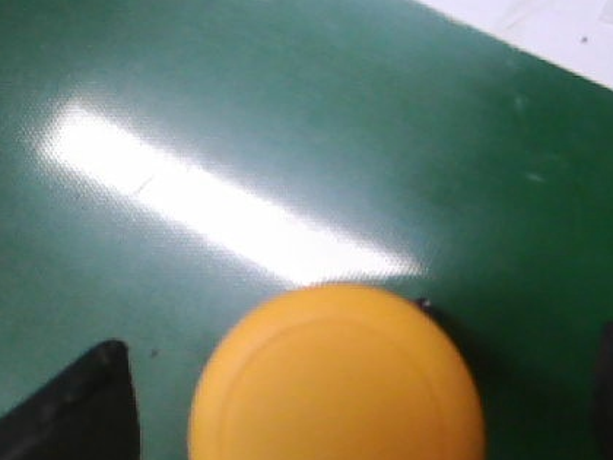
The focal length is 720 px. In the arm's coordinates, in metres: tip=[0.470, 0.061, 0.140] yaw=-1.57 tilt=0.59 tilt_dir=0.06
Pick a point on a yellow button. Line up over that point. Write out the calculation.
Yellow button: at (336, 421)
Going straight down, the gripper lands at: (375, 389)
Error right in the picture ≈ -0.006 m
Error up in the picture ≈ -0.004 m
Picture right, in the arm's axes = (cos(yaw), sin(yaw)) = (cos(-1.57), sin(-1.57)) = (0.001, -1.000)
Picture up, in the arm's axes = (-sin(yaw), cos(yaw)) = (1.000, 0.001)
Move = error right × picture right + error up × picture up = -0.006 × (0.001, -1.000) + (-0.004) × (1.000, 0.001) = (-0.004, 0.006) m
Target = tip + move = (0.470, 0.061) + (-0.004, 0.006) = (0.466, 0.067) m
Length of the move = √((-0.004)² + 0.006²) = 0.007 m
Lined up before moving (within 0.02 m)? 0.007 < 0.02, so yes
